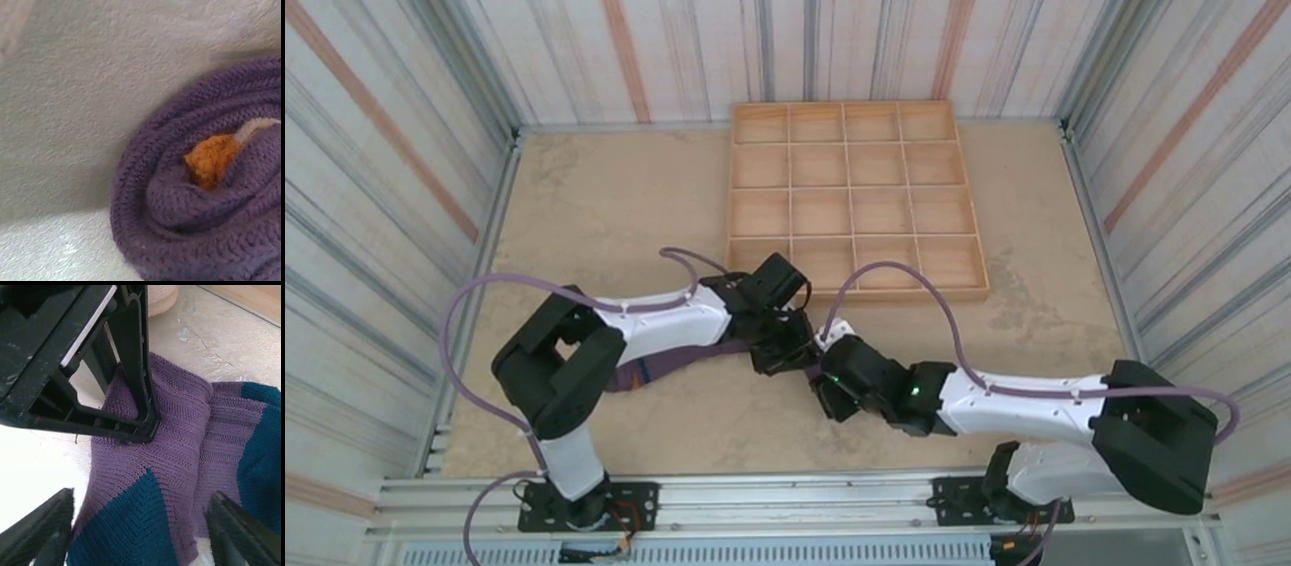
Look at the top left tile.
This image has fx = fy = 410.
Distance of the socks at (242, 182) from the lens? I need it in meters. 0.075
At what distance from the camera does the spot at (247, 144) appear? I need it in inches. 3.2
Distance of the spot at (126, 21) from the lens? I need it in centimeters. 7.9
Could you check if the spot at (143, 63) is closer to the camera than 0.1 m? Yes
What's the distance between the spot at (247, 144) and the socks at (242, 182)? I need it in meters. 0.010
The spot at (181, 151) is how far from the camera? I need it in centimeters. 8.8
